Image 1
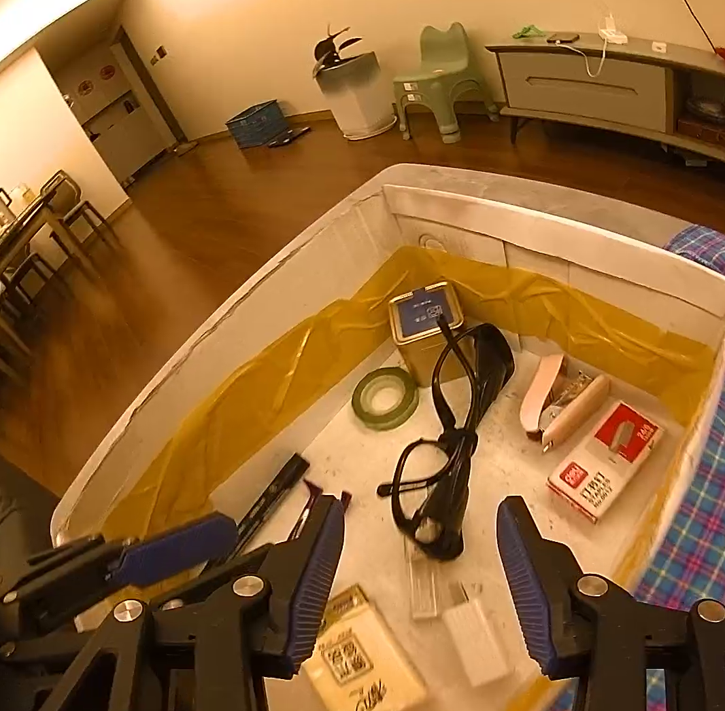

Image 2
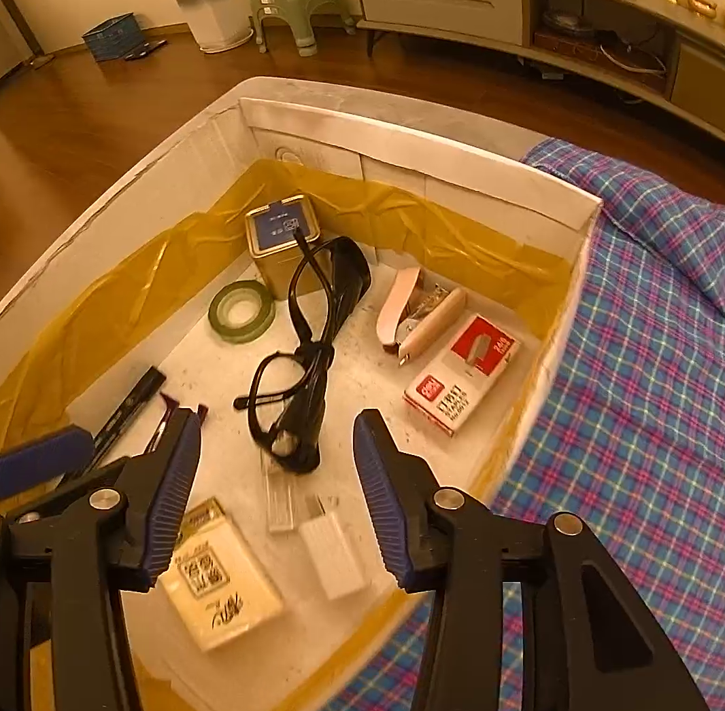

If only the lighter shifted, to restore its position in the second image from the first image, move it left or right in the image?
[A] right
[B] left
B

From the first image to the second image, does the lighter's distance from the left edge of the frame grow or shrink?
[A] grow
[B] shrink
B

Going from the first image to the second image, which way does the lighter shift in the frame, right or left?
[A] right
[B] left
B

